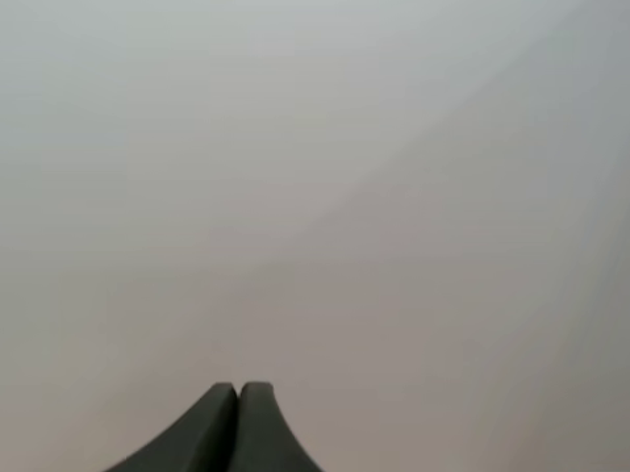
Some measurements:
[request] How long would a straight line from the spot at pixel (321, 129) to the spot at pixel (236, 19) be (inches)?
[reply] 5.1 inches
[request] depth of the spot at pixel (104, 112)
Answer in inches.
[reply] 19.9 inches
[request] Depth check: which is nearer the camera, the spot at pixel (236, 19) or the spot at pixel (472, 391)?
[reply] the spot at pixel (236, 19)
[request] does the spot at pixel (572, 44) exceed 40 inches in distance from the camera
[reply] no
[request] What distance separates the spot at pixel (572, 44) from the spot at pixel (472, 391) (inches)?
[reply] 14.6 inches
[request] Estimate depth: the spot at pixel (321, 129). Answer in inches.
[reply] 20.0 inches
